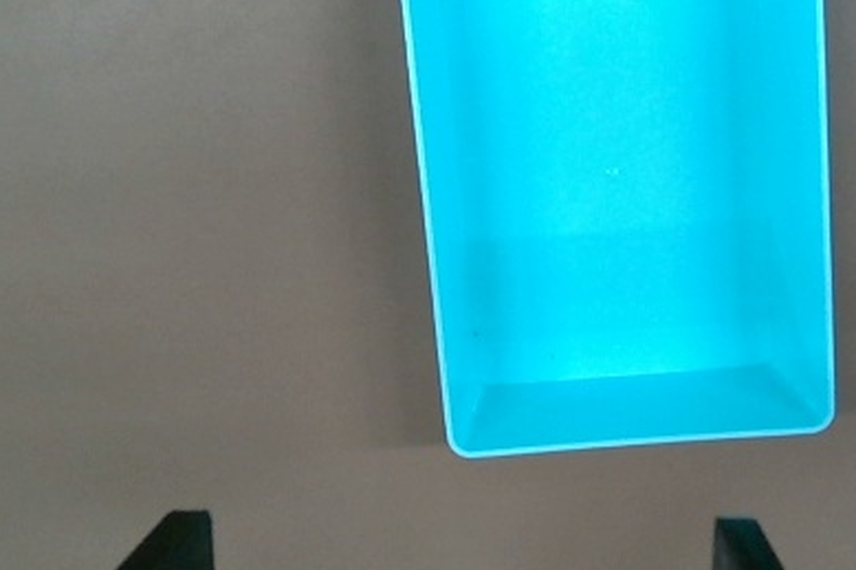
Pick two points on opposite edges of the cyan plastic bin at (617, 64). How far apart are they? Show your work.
Physical size ≈ 24.8 cm
Edges: (423, 190), (825, 162)
Size in pixels = sqrt((825 - 423)^2 + (190 - 162)^2) = 403 px
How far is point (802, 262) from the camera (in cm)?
55.8
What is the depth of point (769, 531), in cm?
65.5
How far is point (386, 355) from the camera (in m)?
0.639
